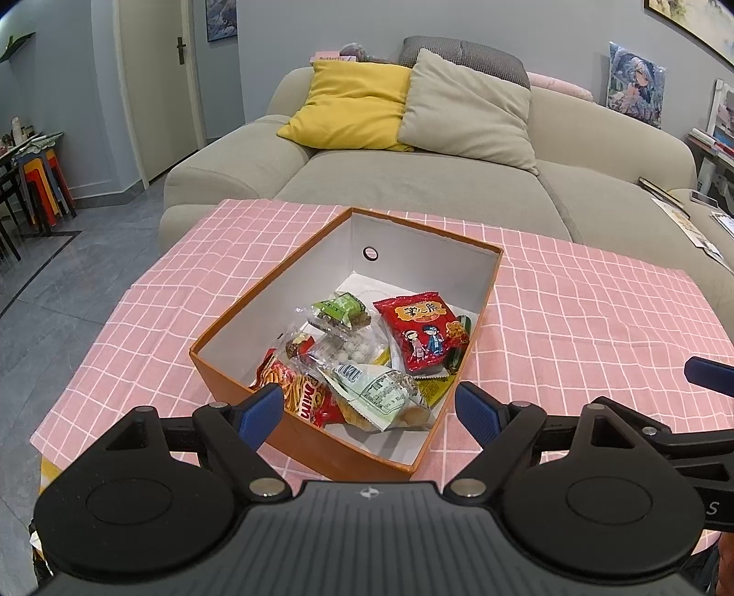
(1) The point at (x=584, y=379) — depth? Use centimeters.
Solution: 37.3 cm.
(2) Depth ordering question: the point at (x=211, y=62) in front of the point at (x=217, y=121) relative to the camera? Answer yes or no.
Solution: Yes.
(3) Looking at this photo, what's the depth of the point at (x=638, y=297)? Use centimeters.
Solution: 49.4 cm.
